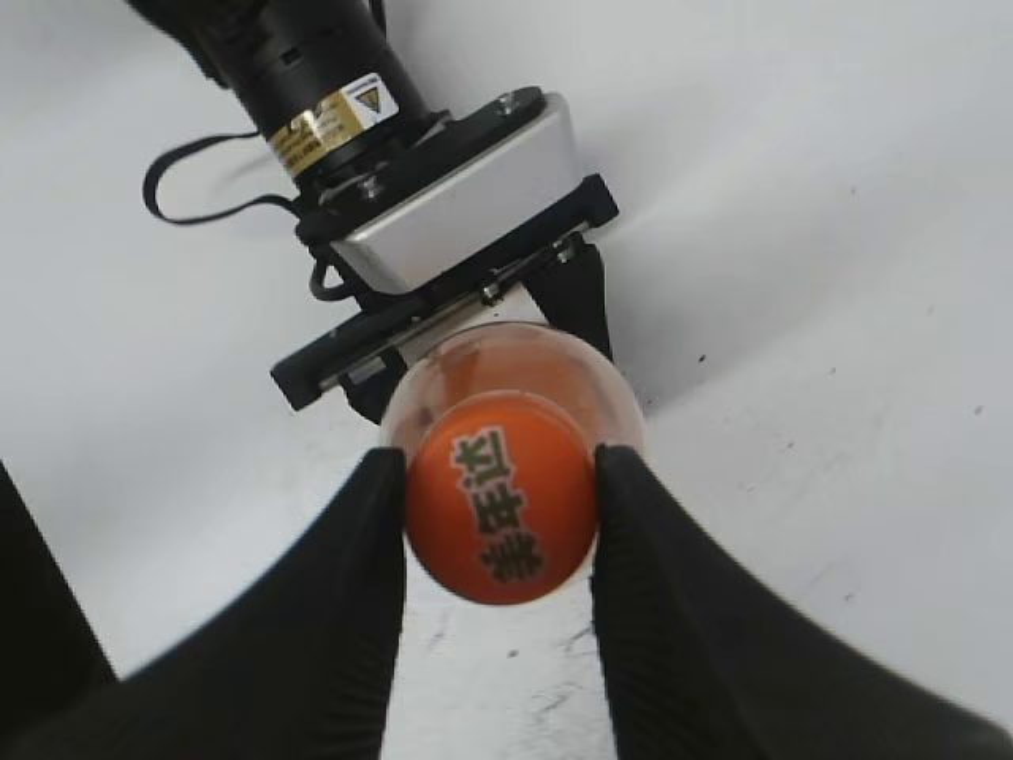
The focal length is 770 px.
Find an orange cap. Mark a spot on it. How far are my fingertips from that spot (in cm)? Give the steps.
Where the fingertips would meet: pixel (502, 513), depth ≈ 12.1 cm
Orange cap: pixel (500, 475), depth ≈ 10.7 cm
Forward = object depth - fingertip depth = 10.7 - 12.1 = -1.4 cm
Right of the fingertips ≈ 0.0 cm
Down from the fingertips ≈ -0.8 cm
Distance = sqrt(forward^2 + right^2 + down^2) = sqrt((-1.4)^2 + 0.0^2 + (-0.8)^2) = 1.6 cm
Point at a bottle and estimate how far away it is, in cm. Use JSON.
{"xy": [500, 418], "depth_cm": 10.9}
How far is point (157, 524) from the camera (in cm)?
35.8
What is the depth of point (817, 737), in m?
0.056
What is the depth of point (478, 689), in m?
0.348
